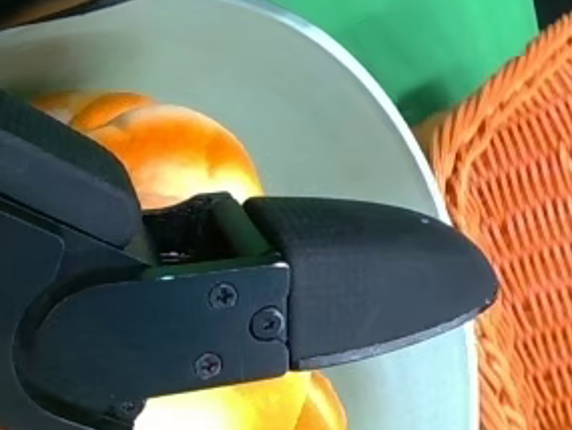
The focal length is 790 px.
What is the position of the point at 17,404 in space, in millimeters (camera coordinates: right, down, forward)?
(-26, 18, 77)

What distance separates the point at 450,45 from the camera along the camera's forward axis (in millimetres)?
424

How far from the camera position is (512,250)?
417 mm

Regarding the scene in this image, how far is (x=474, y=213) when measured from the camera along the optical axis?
407 mm

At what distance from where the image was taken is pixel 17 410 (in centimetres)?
7.7

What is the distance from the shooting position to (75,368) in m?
0.08

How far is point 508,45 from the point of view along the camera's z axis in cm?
48.0

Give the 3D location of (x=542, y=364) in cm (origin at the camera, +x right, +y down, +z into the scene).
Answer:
(14.2, 8.2, 44.1)

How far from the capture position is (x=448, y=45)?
0.42 meters

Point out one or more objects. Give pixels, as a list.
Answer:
- bowl [410,394]

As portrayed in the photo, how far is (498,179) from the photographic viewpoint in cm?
40.4
